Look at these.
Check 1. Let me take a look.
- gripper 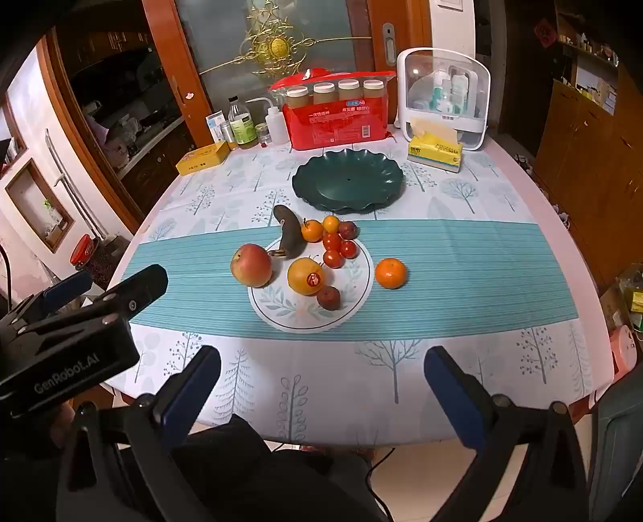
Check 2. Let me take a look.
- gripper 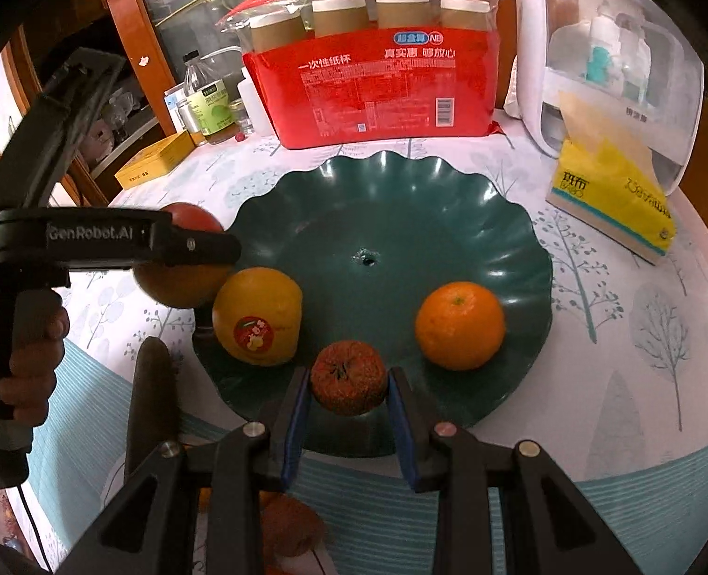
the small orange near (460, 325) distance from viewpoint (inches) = 5
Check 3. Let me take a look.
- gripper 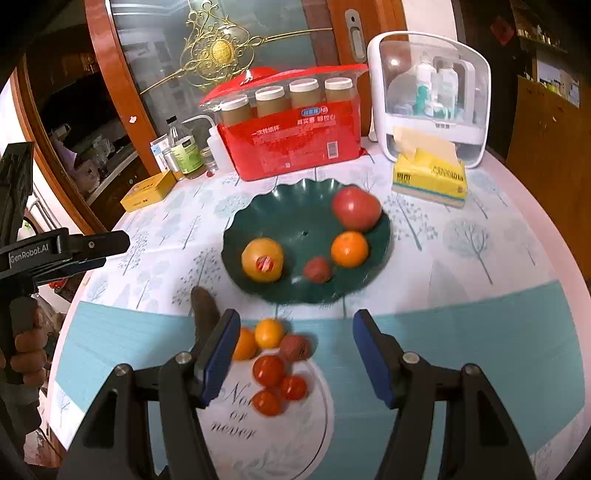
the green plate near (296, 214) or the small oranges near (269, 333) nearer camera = small oranges
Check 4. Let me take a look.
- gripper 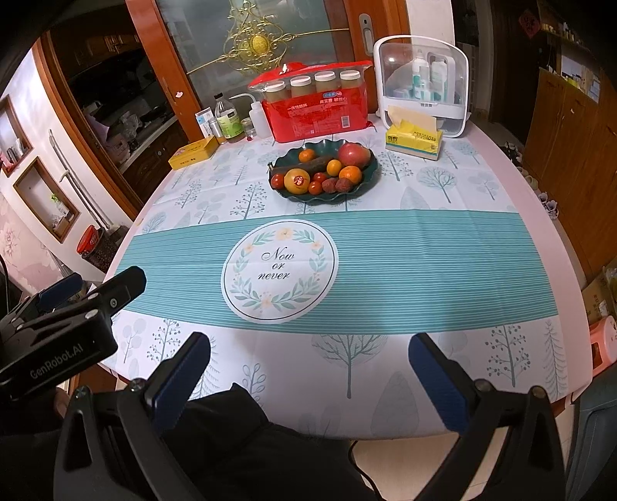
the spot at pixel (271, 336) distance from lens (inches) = 13
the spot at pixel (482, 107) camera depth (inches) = 73
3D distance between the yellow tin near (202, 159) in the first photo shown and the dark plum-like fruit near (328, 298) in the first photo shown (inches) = 27
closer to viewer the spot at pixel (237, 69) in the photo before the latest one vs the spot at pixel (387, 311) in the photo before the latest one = spot at pixel (387, 311) in the photo before the latest one
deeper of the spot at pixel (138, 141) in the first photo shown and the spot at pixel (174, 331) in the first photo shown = spot at pixel (138, 141) in the first photo shown
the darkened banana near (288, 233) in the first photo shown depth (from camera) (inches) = 16
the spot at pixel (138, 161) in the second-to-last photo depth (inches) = 53
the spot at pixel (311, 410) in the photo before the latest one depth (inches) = 7
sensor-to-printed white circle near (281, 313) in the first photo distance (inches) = 14
